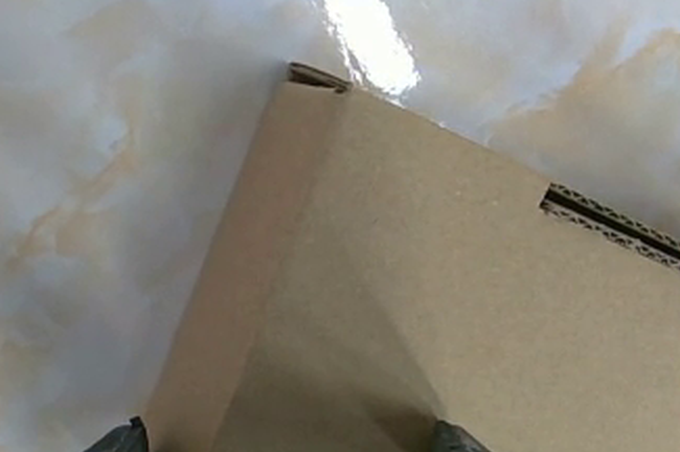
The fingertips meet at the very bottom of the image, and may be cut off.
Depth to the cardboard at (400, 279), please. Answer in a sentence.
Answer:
The depth of the cardboard at (400, 279) is 13.4 centimeters.
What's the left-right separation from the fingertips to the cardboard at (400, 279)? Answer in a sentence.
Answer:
The side offset from the fingertips to the cardboard at (400, 279) works out to 1.8 centimeters right.
